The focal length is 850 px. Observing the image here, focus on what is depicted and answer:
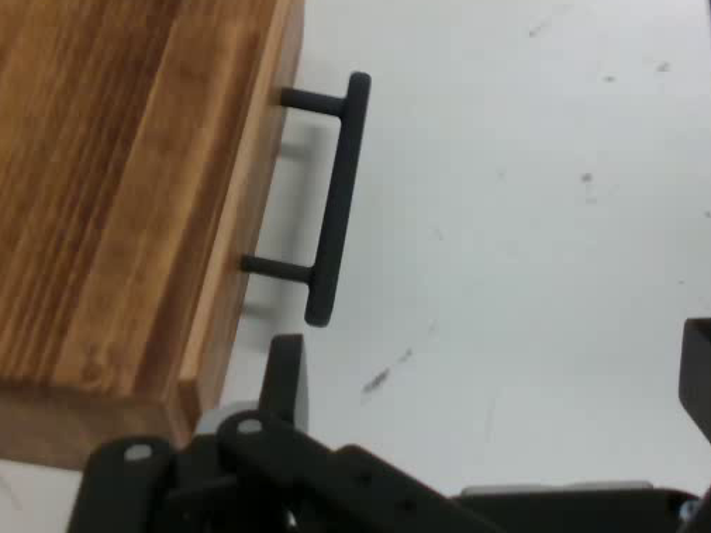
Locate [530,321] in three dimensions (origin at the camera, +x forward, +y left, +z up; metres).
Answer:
(0.537, -0.110, -0.035)

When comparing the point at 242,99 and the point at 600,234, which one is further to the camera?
the point at 600,234

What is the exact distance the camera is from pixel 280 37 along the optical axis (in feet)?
1.574

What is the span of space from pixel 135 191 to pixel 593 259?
306 mm

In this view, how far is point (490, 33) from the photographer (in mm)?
657

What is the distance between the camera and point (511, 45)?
652 millimetres

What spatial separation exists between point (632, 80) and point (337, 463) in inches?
23.25

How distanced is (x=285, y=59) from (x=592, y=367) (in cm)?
26.7

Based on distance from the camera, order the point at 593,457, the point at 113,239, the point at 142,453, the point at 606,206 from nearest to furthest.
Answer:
the point at 142,453
the point at 113,239
the point at 593,457
the point at 606,206

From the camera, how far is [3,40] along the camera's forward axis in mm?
442

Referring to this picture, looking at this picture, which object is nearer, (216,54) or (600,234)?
(216,54)

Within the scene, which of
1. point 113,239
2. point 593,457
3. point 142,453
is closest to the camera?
point 142,453

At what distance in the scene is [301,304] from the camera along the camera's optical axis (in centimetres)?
52.9

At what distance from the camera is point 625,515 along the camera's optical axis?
11.3 cm

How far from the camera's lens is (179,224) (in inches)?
15.87

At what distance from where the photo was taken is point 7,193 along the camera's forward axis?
0.400 metres

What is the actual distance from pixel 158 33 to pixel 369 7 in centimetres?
24.6

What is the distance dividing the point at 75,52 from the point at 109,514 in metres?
0.377

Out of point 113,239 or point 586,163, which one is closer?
point 113,239

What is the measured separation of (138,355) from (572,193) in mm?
338

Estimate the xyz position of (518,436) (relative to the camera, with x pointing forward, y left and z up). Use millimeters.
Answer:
(499, -95, -99)

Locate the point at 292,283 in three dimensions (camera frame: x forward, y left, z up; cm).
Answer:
(53.5, 4.0, -1.1)

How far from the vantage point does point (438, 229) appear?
56.5 centimetres
